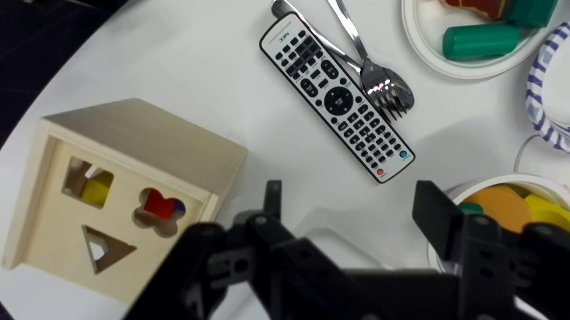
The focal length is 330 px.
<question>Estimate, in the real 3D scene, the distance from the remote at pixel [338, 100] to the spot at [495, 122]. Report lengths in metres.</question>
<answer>0.184 m.</answer>
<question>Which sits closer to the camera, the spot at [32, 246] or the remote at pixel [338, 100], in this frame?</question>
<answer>The spot at [32, 246].</answer>
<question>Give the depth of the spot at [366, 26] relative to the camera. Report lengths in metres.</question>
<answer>0.343 m.</answer>
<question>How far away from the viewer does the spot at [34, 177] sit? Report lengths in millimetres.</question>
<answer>239 mm.</answer>
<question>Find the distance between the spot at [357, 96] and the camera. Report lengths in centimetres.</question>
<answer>34.5 cm.</answer>
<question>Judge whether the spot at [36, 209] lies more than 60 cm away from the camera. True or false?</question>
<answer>False.</answer>
